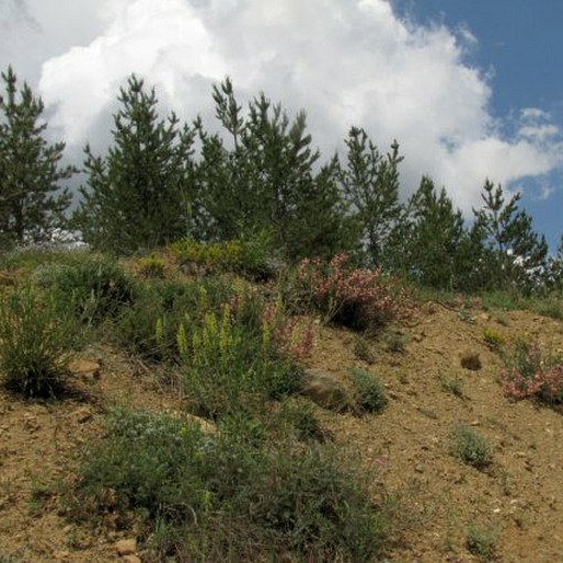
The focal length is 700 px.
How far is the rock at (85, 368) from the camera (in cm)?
482.0
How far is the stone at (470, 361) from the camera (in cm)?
745.3
